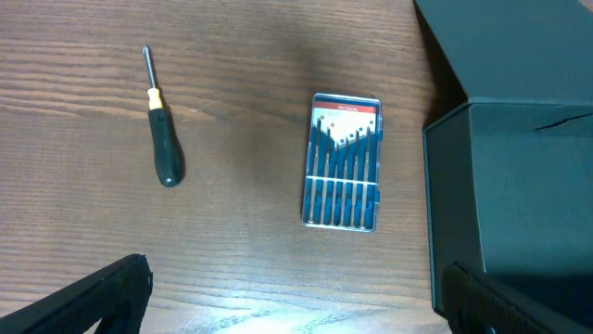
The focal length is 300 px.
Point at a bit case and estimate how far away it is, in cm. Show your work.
Location: (343, 194)
Opposite edges: (338, 229), (350, 96)
Span in the image = √((350 − 338)² + (229 − 96)²) = 134 px
Real span ≈ 13.5 cm
Distance = focal length × real span / span in the image = 300 × 13.5 / 134 = 30.2 cm
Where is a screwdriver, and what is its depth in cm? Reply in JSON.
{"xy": [168, 152], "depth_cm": 27.9}
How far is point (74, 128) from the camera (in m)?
0.30
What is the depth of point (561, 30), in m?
0.30
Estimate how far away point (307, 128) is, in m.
0.31
